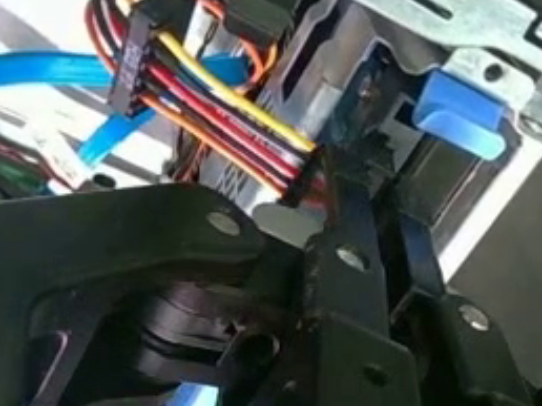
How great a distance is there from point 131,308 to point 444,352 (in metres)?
0.043

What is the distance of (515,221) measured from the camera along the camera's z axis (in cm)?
26.3

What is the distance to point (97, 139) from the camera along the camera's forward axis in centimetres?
24.7

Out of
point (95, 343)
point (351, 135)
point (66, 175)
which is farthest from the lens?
point (66, 175)

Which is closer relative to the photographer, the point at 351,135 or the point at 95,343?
the point at 95,343

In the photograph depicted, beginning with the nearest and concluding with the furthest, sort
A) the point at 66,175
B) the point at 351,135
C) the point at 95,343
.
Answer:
1. the point at 95,343
2. the point at 351,135
3. the point at 66,175

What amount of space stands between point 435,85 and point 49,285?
3.42 inches

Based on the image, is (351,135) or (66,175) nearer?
(351,135)

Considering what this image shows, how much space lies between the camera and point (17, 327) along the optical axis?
3.06 inches

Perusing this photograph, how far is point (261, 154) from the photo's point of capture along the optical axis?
0.152m

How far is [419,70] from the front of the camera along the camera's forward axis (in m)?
0.149

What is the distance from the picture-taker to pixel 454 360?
0.111 metres

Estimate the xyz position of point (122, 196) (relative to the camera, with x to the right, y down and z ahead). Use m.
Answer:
(-0.018, -0.001, 0.105)

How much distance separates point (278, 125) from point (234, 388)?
2.22 inches

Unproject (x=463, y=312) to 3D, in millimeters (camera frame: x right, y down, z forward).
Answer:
(29, 16, 124)

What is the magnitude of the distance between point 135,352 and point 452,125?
0.070 meters

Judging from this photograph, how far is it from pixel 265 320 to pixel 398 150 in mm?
61

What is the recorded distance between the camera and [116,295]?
0.313 ft

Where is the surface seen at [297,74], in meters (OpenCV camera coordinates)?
(0.006, -0.030, 0.199)

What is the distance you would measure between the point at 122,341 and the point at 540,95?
90 millimetres

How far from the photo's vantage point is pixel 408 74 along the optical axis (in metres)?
0.153

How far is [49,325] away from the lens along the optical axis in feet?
0.286
